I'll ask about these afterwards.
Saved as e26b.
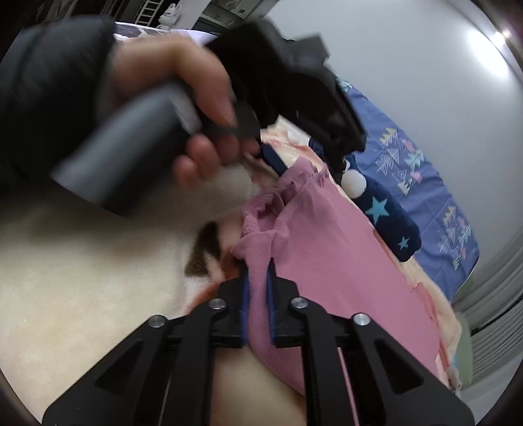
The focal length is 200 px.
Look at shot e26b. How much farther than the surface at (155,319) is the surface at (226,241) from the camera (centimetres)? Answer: 6.9
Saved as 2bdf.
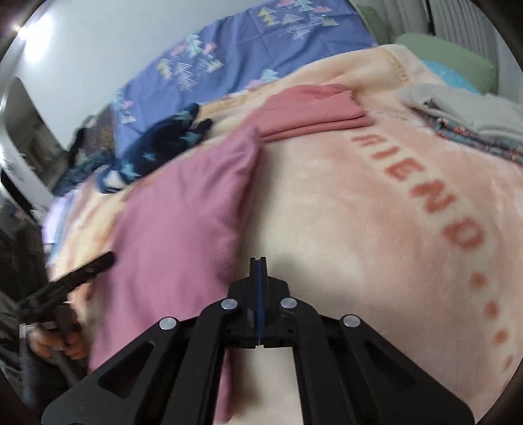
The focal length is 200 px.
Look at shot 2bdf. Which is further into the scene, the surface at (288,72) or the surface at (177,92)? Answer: surface at (177,92)
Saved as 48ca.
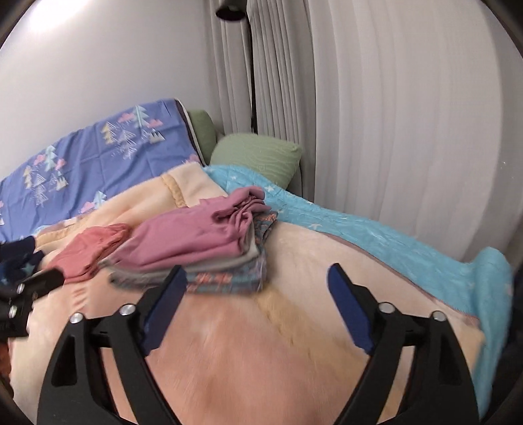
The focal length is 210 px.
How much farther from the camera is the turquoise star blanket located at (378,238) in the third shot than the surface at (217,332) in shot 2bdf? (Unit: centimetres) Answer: 29.0
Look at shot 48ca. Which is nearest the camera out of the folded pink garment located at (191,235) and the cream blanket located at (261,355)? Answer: cream blanket
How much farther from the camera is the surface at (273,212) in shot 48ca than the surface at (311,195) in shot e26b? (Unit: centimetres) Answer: 16.2
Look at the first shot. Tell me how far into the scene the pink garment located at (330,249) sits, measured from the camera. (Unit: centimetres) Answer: 18.8
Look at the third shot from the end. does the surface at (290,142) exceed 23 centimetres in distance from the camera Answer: yes
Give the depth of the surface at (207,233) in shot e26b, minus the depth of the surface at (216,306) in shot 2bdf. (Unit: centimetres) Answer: 6.1
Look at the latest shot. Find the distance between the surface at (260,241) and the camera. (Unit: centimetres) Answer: 25.5
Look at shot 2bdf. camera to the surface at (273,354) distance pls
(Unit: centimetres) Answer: 9.9
